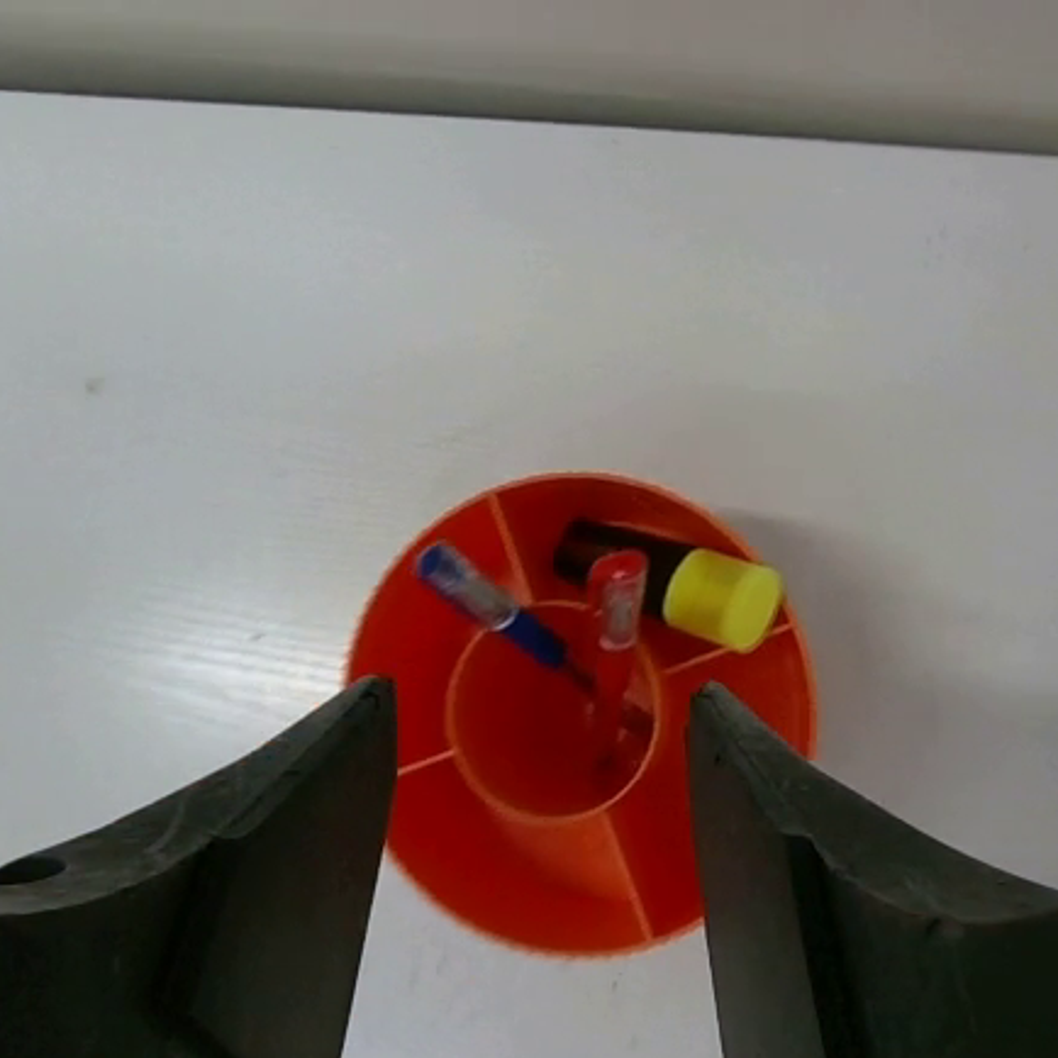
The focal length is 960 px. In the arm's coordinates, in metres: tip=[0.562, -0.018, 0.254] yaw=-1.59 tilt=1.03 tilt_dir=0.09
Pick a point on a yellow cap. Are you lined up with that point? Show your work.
Yellow cap: at (725, 598)
Where the gripper would land, going straight down: (638, 712)
Gap right in the picture ≈ 0.025 m
Gap up in the picture ≈ 0.033 m
Picture right, in the arm's axes = (cos(yaw), sin(yaw)) = (cos(-1.59), sin(-1.59)) = (-0.019, -1.000)
Picture up, in the arm's axes = (-sin(yaw), cos(yaw)) = (1.000, -0.019)
Move = gap right · picture right + gap up · picture up = 0.025 · (-0.019, -1.000) + 0.033 · (1.000, -0.019) = (0.033, -0.026) m
Goal = tip + move = (0.562, -0.018) + (0.033, -0.026) = (0.595, -0.044) m
Length of the move = √(0.033² + (-0.026)²) = 0.042 m
Lined up (within 0.02 m)? 0.042 ≥ 0.02, so no
